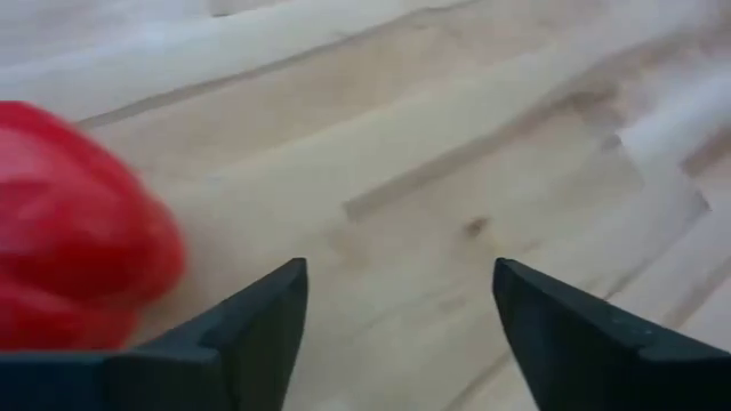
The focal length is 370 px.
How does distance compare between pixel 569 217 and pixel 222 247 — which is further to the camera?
pixel 569 217

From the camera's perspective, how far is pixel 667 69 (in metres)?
0.33

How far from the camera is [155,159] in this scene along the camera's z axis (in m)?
0.18

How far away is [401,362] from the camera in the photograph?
0.626 ft

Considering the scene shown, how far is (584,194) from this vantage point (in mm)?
257

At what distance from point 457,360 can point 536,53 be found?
9.21 inches

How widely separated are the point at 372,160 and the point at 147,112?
0.402 ft

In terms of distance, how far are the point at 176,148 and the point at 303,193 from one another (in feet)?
0.23

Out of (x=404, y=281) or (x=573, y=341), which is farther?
(x=404, y=281)

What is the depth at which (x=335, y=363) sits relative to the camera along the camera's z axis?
182mm

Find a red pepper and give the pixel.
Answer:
(72, 233)

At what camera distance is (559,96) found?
0.910 feet

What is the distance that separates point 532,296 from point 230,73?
7.74 inches

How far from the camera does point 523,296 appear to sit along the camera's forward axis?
8.7cm

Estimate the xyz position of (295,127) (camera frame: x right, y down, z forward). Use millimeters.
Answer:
(-42, -47, 211)

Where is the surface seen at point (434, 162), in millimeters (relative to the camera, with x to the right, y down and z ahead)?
(41, -29, 230)

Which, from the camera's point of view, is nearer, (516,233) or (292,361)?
(292,361)

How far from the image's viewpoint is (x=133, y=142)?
0.605 feet
